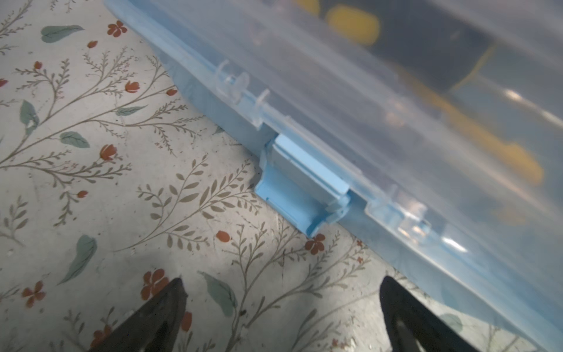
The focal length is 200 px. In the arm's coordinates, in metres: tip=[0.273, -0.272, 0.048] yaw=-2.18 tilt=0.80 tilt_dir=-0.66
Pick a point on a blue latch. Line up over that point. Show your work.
Blue latch: at (303, 175)
Spot straight below the gripper: (277, 279)
Offset right in the image ≈ 0.007 m
Offset up in the image ≈ 0.042 m
Image right, in the arm's axes = (cos(yaw), sin(yaw)) = (cos(-2.18), sin(-2.18)) = (-0.572, -0.820)
Image up, in the arm's axes = (-sin(yaw), cos(yaw)) = (0.820, -0.572)
Move = offset right × image right + offset up × image up = 0.007 × (-0.572, -0.820) + 0.042 × (0.820, -0.572) = (0.030, -0.030) m
New position = tip + move = (0.273, -0.272) + (0.030, -0.030) = (0.303, -0.302) m
Length of the move = √(0.030² + (-0.030)²) = 0.042 m
Lined up before the move (within 0.02 m)? 0.042 ≥ 0.02, so no
